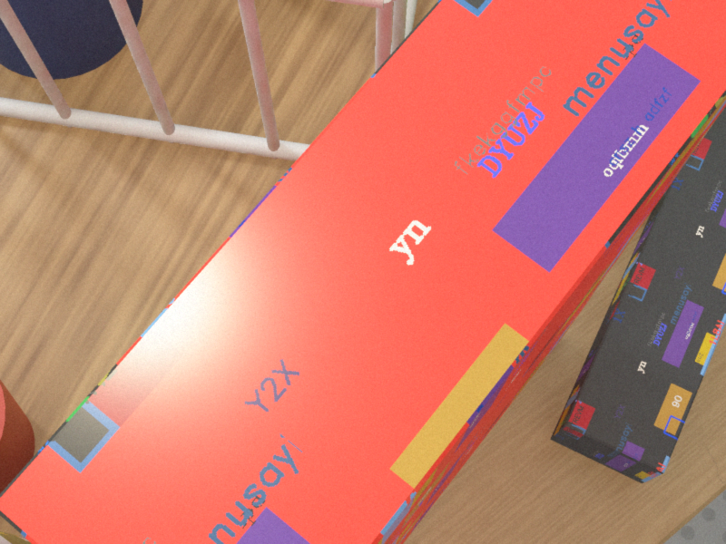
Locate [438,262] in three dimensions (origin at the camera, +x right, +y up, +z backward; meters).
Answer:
(0.015, 0.002, -0.218)

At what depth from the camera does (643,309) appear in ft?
1.572

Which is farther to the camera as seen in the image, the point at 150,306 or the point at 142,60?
the point at 150,306

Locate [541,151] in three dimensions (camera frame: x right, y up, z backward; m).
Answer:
(0.036, 0.024, -0.224)

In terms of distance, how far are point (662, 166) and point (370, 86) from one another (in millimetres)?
61

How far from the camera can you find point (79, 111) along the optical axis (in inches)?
21.22

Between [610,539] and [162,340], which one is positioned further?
[610,539]

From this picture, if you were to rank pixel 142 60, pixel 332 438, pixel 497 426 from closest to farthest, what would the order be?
1. pixel 332 438
2. pixel 142 60
3. pixel 497 426

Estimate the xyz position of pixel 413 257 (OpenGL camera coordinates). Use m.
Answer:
(0.010, 0.003, -0.218)

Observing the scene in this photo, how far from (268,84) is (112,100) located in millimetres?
117

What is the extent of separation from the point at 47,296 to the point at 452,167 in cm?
34.3

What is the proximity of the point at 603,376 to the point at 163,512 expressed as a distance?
0.301m

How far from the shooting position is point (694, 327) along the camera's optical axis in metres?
0.477

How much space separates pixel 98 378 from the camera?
51.0cm

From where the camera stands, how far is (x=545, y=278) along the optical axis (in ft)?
0.710

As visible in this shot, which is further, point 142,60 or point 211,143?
point 211,143

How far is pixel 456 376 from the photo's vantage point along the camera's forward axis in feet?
0.692

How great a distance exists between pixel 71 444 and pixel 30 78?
0.388 m

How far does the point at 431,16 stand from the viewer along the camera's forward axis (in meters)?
0.234

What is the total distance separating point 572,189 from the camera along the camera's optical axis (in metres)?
0.222

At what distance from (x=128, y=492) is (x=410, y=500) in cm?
5.2

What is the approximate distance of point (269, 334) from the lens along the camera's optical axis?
0.213m

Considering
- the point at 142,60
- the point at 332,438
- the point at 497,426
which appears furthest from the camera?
the point at 497,426
